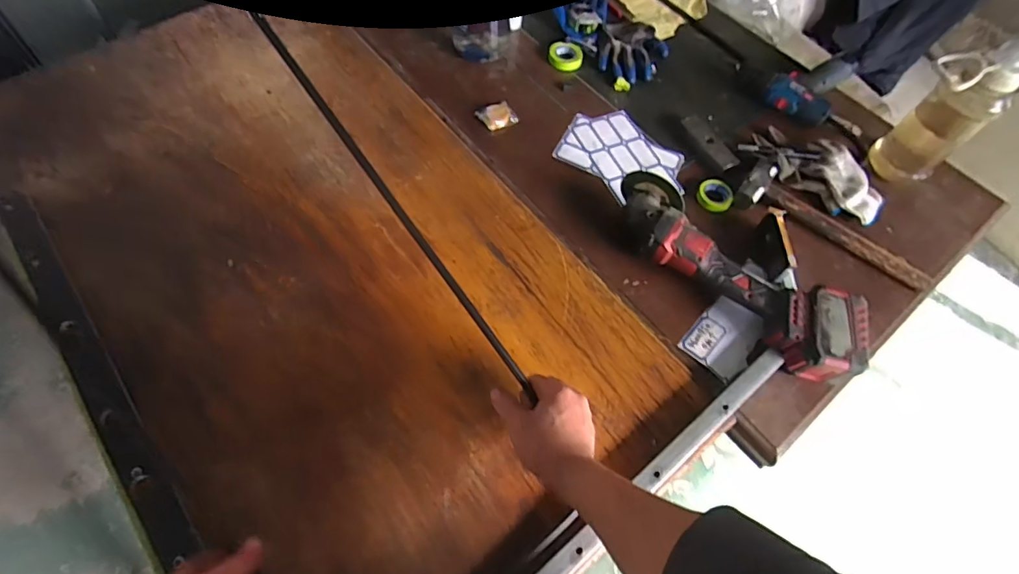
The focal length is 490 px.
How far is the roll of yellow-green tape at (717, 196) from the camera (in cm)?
83.5
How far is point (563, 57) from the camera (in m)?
0.982
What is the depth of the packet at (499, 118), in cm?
89.1
